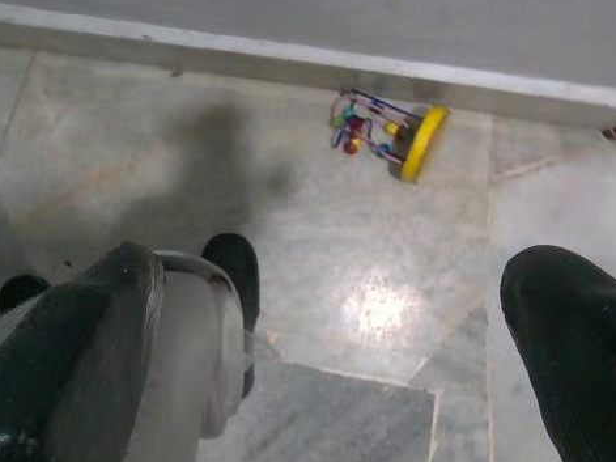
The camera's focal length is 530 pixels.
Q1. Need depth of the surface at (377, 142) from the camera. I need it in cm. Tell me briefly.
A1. The range from the camera to the surface at (377, 142) is 62.2 cm.

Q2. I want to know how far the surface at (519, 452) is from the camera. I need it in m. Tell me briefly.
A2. From the viewpoint of this photo, the surface at (519, 452) is 0.617 m away.

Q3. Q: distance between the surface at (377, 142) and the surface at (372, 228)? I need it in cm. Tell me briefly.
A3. The distance of the surface at (377, 142) from the surface at (372, 228) is about 10.1 cm.

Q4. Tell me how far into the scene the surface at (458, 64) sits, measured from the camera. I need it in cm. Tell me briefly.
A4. The surface at (458, 64) is at a depth of 52.1 cm.

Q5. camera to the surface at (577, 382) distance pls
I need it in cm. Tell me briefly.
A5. The camera is separated from the surface at (577, 382) by 7.8 cm.

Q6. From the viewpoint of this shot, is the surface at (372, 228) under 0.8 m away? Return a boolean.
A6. true

